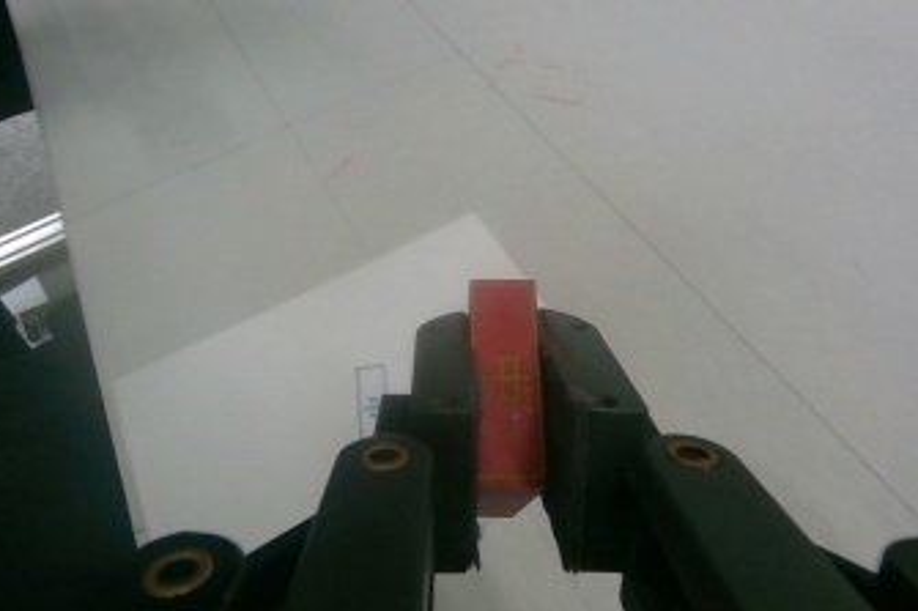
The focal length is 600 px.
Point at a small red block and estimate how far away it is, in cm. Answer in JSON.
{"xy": [505, 393], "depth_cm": 9.3}
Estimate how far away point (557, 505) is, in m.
0.083
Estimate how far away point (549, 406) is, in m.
0.089
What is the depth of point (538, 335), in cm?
10.0
